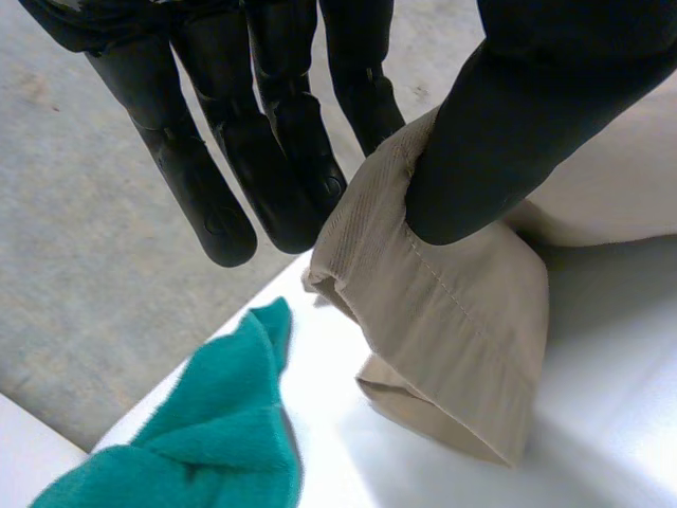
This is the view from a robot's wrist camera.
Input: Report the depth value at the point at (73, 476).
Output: 316 mm
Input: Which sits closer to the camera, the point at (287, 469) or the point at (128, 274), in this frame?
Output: The point at (287, 469)
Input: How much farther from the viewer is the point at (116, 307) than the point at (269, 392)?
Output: 245 mm
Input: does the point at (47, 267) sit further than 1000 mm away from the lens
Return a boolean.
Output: False
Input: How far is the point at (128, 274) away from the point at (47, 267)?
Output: 103 mm
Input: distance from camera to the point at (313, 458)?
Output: 278 mm
